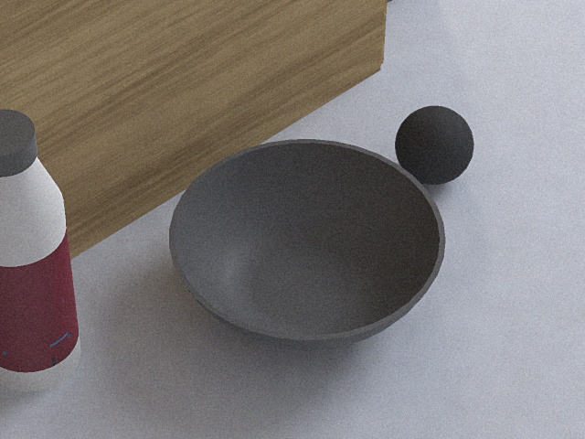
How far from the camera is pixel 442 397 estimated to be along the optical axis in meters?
0.891

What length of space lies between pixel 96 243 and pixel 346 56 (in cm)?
18.3

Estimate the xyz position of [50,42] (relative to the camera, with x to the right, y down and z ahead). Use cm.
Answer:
(-11.3, -8.3, 84.8)

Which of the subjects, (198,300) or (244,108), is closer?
(198,300)

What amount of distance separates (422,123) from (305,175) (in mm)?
69

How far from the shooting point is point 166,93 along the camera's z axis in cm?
93.1

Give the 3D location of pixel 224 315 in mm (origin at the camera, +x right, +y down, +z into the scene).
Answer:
(-33, 46, 871)

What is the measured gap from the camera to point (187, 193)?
929mm

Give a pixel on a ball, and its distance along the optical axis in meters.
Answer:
(434, 144), 0.963 meters

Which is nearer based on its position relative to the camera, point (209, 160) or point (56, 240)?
point (56, 240)

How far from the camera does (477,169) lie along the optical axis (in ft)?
3.288

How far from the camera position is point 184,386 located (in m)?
0.895

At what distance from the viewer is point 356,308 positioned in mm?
925

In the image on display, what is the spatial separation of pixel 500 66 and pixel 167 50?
0.238 meters

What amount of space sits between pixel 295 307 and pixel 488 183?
14.2 centimetres

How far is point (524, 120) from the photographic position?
3.380 ft

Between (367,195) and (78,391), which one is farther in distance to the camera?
(367,195)

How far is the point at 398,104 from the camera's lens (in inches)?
40.88
